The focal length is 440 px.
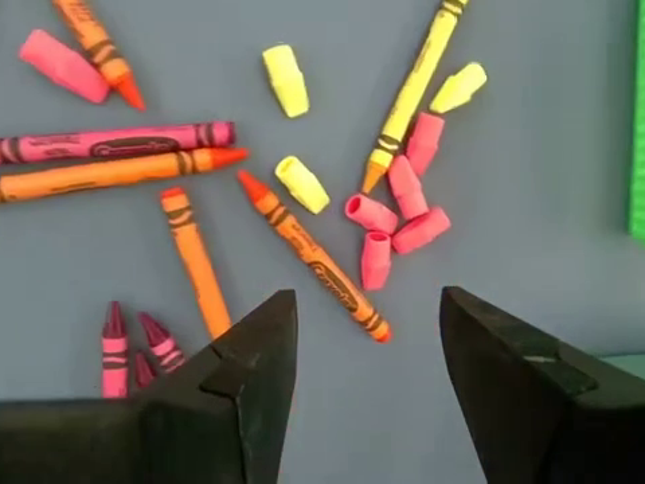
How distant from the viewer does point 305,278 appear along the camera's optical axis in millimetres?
179

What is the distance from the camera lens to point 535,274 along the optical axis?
213 mm

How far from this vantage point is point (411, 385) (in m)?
0.202

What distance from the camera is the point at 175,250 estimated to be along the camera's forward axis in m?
0.163

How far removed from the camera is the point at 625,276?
23.0 centimetres

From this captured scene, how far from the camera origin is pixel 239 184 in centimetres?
16.6

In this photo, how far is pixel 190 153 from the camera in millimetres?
154

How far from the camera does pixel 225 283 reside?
170mm

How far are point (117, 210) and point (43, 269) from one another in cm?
3.2

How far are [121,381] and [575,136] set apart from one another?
22.4cm

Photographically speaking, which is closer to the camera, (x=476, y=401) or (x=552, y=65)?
(x=476, y=401)

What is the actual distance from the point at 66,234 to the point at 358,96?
0.392 feet

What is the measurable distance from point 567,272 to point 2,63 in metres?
0.250

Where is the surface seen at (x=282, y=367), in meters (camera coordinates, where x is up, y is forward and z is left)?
(-0.025, 0.086, 0.008)

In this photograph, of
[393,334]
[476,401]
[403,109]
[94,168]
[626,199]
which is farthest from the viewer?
[626,199]

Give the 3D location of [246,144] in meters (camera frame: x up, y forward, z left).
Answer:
(0.037, 0.165, 0.029)

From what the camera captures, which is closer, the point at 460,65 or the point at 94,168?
the point at 94,168

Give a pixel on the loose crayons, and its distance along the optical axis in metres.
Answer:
[167, 171], 0.153 metres
